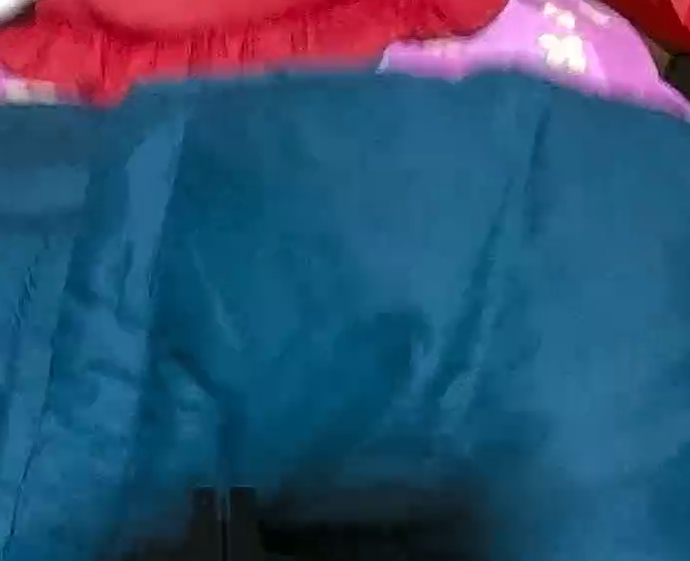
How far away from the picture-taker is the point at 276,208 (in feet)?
0.430

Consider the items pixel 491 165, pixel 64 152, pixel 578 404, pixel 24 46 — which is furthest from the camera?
pixel 24 46

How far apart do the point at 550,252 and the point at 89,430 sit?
10.6 centimetres

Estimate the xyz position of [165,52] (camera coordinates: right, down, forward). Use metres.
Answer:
(-0.102, -0.141, 0.343)

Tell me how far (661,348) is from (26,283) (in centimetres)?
16.9

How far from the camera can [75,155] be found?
0.226 metres

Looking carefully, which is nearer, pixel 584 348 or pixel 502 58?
pixel 584 348

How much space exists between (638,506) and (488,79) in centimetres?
10.6

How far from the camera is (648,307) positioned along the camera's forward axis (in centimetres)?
12.1

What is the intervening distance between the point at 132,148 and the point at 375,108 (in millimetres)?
60

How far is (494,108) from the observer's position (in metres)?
0.143

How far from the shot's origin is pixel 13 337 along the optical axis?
0.151 meters

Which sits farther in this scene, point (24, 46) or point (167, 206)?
point (24, 46)

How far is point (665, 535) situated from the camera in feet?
0.329

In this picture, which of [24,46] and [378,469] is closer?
[378,469]

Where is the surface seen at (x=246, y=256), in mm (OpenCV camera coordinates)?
(-21, -5, 128)

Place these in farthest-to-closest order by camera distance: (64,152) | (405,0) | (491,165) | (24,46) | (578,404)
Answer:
(405,0) > (24,46) > (64,152) > (491,165) > (578,404)

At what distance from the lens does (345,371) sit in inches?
4.66

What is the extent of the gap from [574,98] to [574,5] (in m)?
0.485

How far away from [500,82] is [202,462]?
0.117 metres

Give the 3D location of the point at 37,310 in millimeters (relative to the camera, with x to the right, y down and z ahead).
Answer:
(-87, 7, 158)

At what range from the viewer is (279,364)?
0.120 m

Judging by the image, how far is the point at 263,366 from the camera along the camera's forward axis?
0.121 meters
